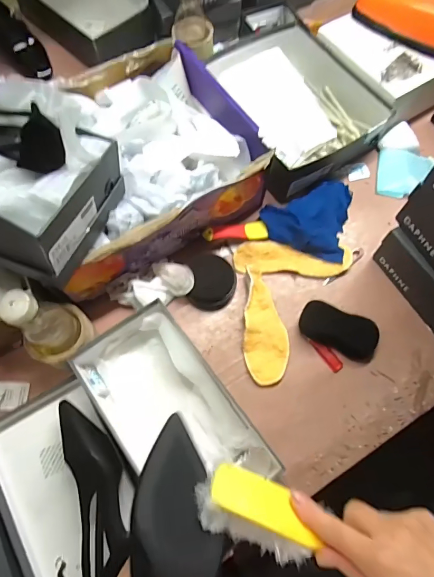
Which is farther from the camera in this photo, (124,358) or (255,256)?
(255,256)

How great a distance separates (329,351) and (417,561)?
0.370m

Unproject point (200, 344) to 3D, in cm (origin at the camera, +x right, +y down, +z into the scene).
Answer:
(-2.6, 9.4, 63.2)

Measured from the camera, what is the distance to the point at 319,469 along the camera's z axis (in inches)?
22.18

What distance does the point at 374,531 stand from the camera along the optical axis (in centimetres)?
29.3

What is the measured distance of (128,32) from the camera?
32.12 inches

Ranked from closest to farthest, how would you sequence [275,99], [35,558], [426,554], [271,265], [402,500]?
[426,554] < [35,558] < [271,265] < [275,99] < [402,500]

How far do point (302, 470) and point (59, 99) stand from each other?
1.991ft

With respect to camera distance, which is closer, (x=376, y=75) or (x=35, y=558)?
(x=35, y=558)

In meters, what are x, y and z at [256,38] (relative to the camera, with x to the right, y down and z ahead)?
(0.083, -0.519, 0.800)

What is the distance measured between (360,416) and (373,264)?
269 mm

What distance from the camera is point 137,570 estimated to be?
0.307 meters

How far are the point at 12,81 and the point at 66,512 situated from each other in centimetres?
57.5

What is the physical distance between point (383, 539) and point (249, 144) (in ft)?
1.808

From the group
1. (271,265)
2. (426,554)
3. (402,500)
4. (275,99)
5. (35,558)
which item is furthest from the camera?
(402,500)

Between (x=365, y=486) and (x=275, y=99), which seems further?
(x=365, y=486)

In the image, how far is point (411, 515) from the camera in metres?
0.300

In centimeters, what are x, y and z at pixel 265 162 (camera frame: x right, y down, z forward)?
(7.6, -19.8, 60.2)

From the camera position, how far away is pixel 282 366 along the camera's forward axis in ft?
2.016

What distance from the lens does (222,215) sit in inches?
26.22

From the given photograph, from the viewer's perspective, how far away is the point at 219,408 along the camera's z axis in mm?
556

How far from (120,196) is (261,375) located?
352 mm

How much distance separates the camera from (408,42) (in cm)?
73.3
